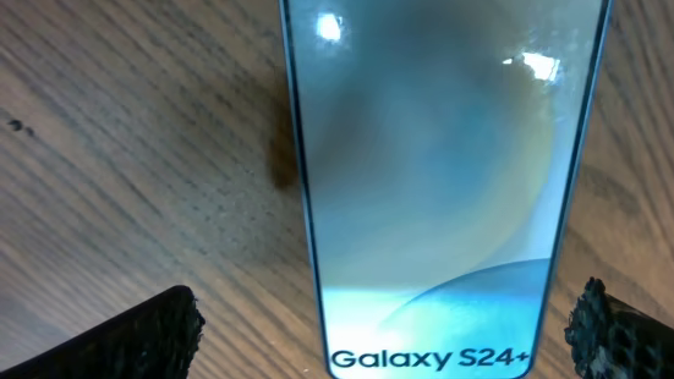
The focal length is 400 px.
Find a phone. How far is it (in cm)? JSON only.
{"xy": [444, 38], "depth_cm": 9.4}
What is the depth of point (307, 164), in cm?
10.8
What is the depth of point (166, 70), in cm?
10.6
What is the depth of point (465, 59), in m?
0.096
